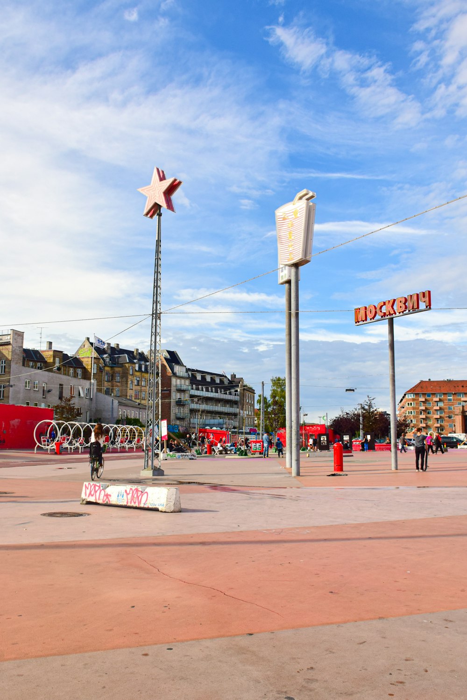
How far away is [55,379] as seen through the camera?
7456cm

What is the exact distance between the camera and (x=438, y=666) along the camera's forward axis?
13.8ft

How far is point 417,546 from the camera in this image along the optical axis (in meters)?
8.76

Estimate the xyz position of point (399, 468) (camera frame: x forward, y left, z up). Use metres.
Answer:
(29.78, -8.20, -5.84)

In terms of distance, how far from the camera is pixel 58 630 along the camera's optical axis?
487 cm

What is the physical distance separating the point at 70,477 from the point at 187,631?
18.5 metres

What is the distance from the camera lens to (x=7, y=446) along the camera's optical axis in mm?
48750

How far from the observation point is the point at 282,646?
180 inches

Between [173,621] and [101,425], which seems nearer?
[173,621]

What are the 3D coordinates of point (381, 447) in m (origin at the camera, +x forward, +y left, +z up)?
(68.50, -16.79, -11.03)

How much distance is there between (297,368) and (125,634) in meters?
20.9

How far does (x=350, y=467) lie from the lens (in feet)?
102

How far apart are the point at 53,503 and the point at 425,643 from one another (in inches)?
419

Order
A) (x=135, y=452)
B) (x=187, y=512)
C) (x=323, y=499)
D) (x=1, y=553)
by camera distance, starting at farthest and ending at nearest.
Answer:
(x=135, y=452)
(x=323, y=499)
(x=187, y=512)
(x=1, y=553)

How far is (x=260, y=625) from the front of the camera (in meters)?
5.06

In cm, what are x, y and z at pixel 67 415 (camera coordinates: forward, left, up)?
(6775, 1871, -740)

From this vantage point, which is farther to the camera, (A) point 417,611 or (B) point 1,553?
(B) point 1,553

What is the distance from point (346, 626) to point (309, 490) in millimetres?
13460

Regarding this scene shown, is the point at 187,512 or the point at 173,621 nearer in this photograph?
the point at 173,621

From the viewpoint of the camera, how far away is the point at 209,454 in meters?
51.9

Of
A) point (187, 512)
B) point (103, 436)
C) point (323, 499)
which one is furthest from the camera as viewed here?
point (103, 436)

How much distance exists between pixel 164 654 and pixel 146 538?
16.4 feet

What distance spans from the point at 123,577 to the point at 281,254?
22000mm
